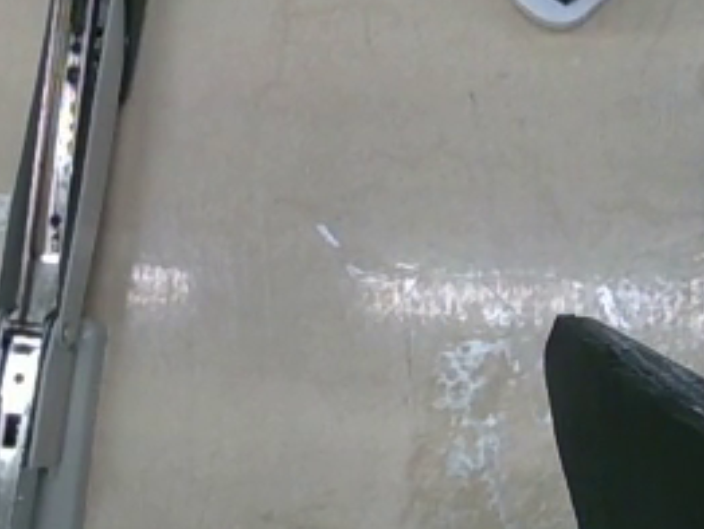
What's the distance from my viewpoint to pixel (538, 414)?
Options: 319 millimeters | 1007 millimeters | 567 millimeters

319 millimeters

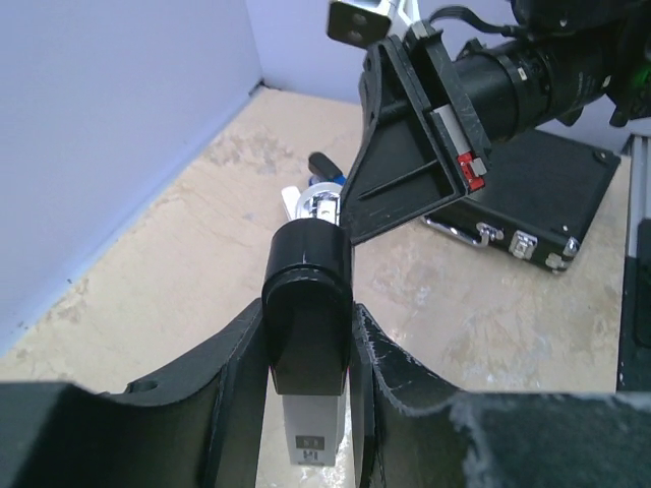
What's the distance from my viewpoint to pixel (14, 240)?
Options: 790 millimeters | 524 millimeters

524 millimeters

